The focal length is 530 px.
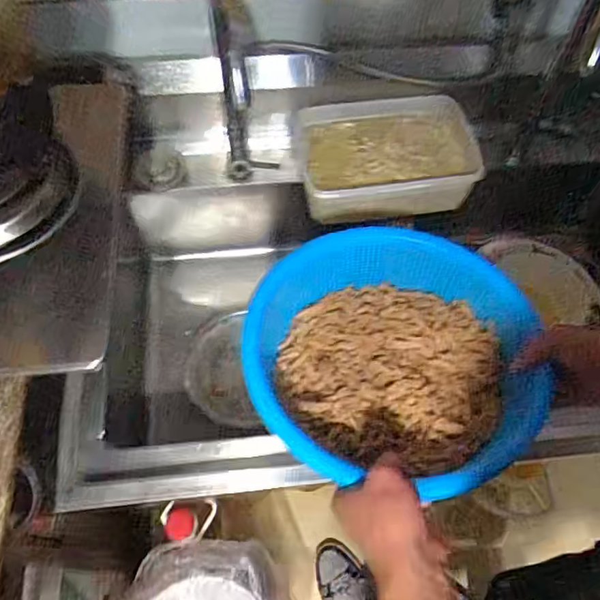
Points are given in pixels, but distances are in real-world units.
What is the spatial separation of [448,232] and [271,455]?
51.7cm

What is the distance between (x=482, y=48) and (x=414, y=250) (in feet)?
1.329

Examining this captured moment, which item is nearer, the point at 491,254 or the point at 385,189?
the point at 385,189

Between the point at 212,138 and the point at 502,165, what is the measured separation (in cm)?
48.2

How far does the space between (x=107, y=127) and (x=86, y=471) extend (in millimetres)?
524

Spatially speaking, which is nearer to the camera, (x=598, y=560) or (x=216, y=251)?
(x=598, y=560)

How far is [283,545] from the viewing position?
1.482 metres

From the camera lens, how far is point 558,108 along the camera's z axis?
2.647 ft

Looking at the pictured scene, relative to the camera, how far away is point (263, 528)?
148.9 centimetres

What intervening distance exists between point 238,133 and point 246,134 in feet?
0.043

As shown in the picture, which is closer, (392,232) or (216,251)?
(392,232)

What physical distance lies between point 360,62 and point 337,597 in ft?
3.813

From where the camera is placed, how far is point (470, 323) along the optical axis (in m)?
0.615

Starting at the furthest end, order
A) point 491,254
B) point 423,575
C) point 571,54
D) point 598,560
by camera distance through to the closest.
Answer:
point 491,254 > point 571,54 > point 598,560 > point 423,575

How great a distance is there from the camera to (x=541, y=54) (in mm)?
773

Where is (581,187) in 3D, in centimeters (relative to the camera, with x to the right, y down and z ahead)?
(47.6, -19.1, 89.1)

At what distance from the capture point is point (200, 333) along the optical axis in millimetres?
987

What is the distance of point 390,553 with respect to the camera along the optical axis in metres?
0.398

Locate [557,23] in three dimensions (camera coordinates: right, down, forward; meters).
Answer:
(0.359, -0.386, 0.735)

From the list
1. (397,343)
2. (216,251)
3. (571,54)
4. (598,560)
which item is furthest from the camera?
(216,251)

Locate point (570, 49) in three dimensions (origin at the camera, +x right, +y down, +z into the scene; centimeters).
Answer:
(38.8, -36.0, 75.6)

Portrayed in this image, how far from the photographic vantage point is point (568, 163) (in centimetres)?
86.9

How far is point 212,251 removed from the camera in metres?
1.026
